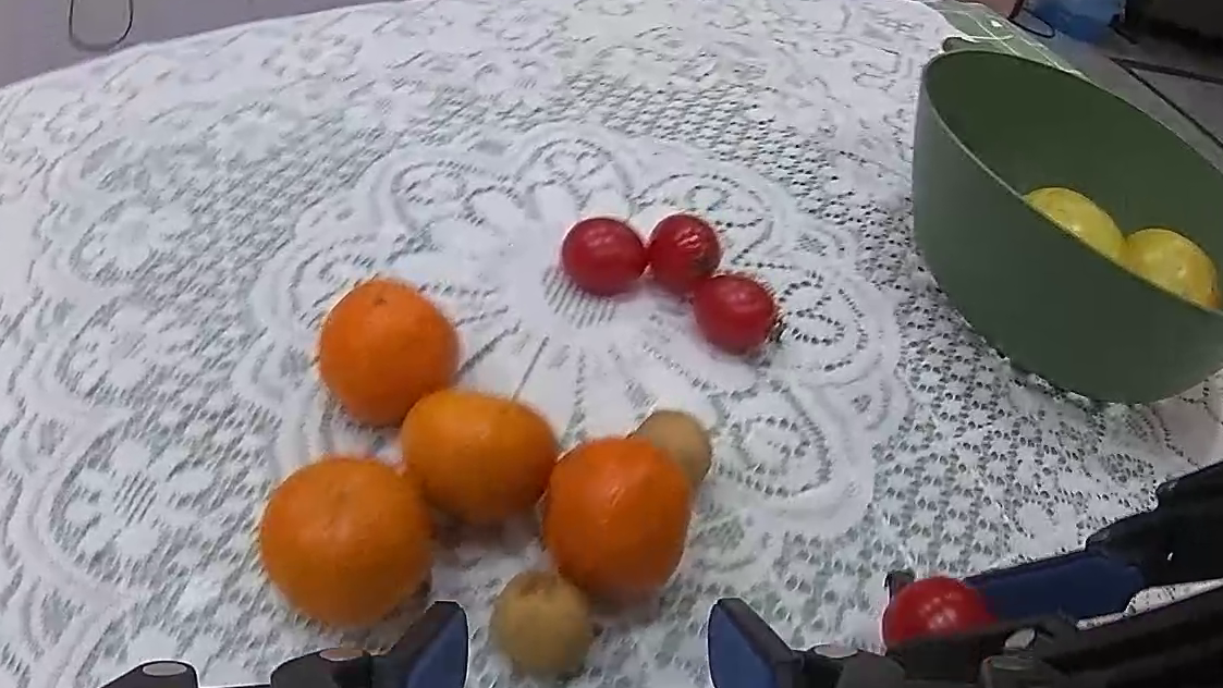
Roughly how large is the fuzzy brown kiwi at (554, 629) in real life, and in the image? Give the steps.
Actual size ≈ 2.7 cm
Edge pixels: (493, 603), (590, 645)
Size in pixels = √((590 - 493)² + (645 - 603)²) = 106 px
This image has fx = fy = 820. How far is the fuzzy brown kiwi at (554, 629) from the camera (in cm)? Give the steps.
Depth = focal length · actual size / size in pixels = 820 · 2.7 / 106 = 20.9 cm
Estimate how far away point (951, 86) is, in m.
0.334
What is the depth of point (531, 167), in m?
0.369
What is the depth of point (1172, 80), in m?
1.903
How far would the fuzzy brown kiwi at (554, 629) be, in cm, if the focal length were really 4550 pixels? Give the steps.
Depth = focal length · actual size / size in pixels = 4550 · 2.7 / 106 = 115.9 cm
